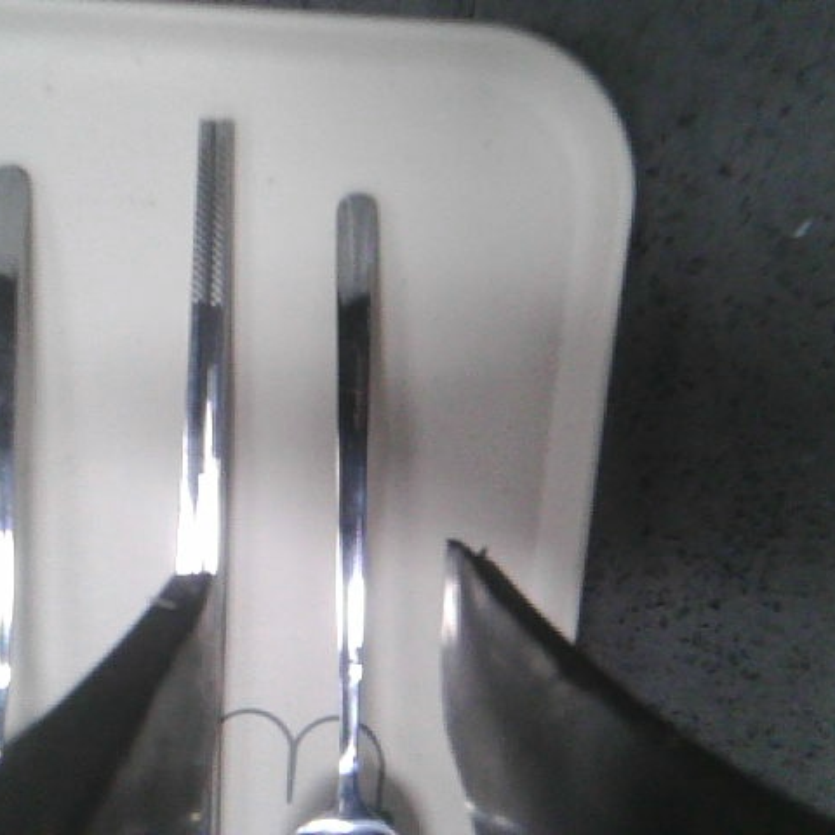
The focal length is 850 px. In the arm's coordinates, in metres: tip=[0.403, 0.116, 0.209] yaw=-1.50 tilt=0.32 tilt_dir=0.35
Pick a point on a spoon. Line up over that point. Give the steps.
Spoon: pixel (357, 225)
Spot straight below the gripper: (372, 510)
Gap right in the image: about -0.001 m
Gap up in the image: about 0.067 m
Image right, in the arm's axes = (cos(yaw), sin(yaw)) = (cos(-1.50), sin(-1.50)) = (0.071, -0.997)
Image up, in the arm's axes = (-sin(yaw), cos(yaw)) = (0.997, 0.071)
Move = gap right * image right + gap up * image up = -0.001 * (0.071, -0.997) + 0.067 * (0.997, 0.071) = (0.067, 0.006) m
Target = tip + move = (0.403, 0.116) + (0.067, 0.006) = (0.470, 0.122) m
Length of the move = sqrt(0.067^2 + 0.006^2) = 0.067 m
Lined up before moving (within 0.02 m)? 0.067 >= 0.02, so no
